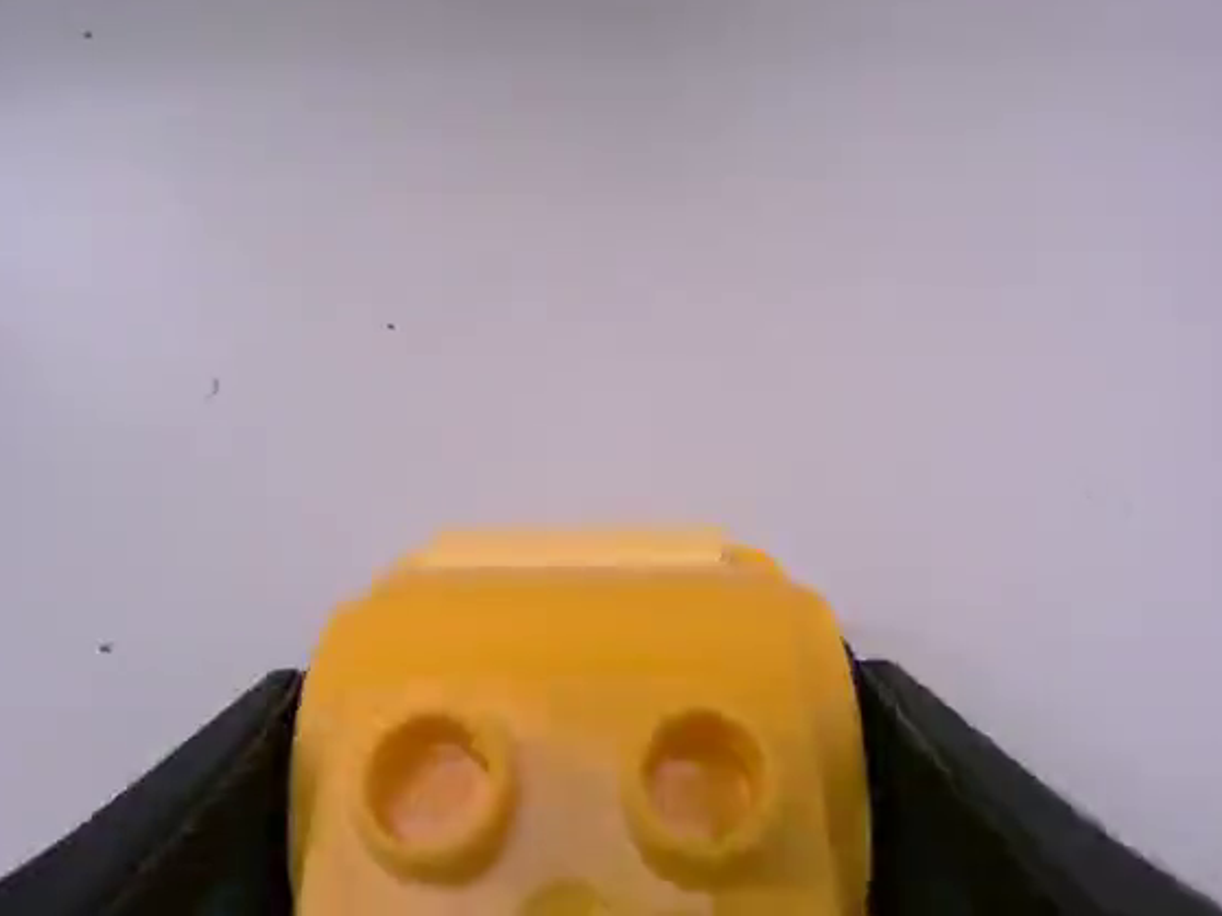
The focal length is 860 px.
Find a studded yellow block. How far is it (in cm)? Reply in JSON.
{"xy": [554, 724], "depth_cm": 7.2}
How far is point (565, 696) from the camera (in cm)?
7.3
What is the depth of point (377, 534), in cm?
13.3
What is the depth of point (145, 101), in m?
0.215
